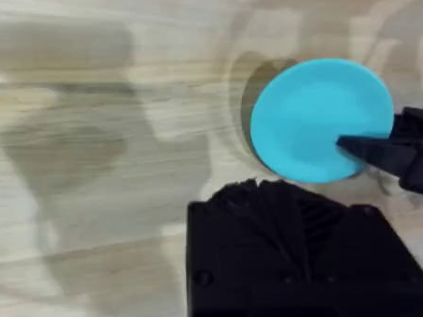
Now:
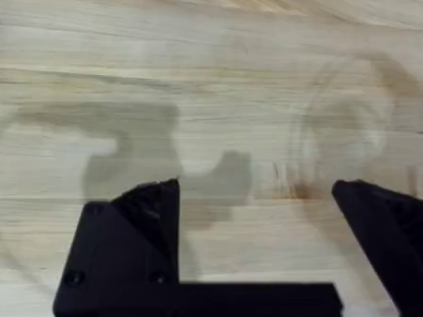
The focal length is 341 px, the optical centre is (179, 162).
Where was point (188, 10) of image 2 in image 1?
out of view
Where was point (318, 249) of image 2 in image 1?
hidden
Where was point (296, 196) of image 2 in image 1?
hidden
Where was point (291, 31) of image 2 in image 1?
[302, 6]
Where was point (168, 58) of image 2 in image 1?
[149, 51]
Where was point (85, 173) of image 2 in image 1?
[48, 222]
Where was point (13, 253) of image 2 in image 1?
out of view
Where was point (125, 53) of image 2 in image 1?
[87, 48]
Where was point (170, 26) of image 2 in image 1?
[149, 4]
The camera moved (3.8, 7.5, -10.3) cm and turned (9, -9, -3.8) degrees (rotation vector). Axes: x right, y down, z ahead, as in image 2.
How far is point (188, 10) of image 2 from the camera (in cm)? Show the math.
In image 1: out of view, so can't triangulate
Depth ≈ 39.9 cm
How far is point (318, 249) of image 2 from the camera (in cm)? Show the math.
In image 1: hidden, so can't triangulate
Depth ≈ 44.2 cm
